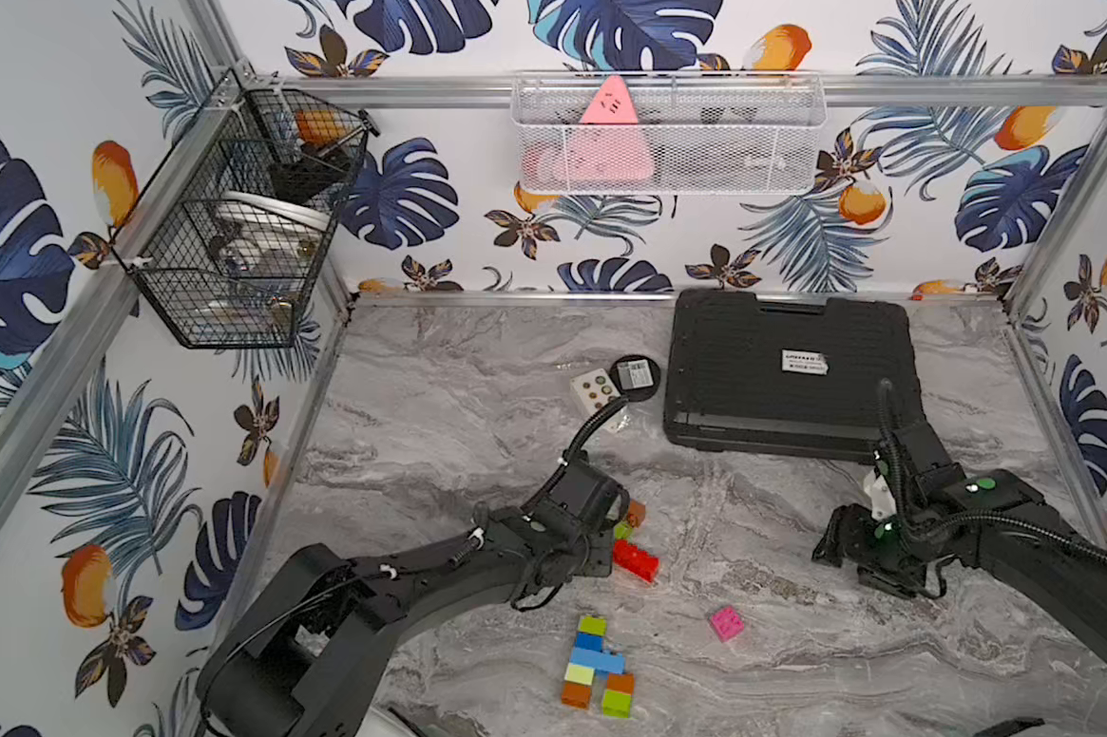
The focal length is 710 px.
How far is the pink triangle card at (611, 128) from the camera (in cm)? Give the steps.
Physical span ≈ 13.5 cm
Opposite edges: (611, 76), (611, 180)
Apparent span = 180 − 76 = 104 px
Depth = focal length × physical span / apparent span = 710 × 13.5 / 104 = 92.2 cm
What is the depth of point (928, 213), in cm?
113.5
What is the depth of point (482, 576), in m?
0.580
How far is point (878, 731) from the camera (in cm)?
80.9
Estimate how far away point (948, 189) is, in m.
1.104
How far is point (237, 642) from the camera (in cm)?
46.6
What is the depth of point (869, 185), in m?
1.096
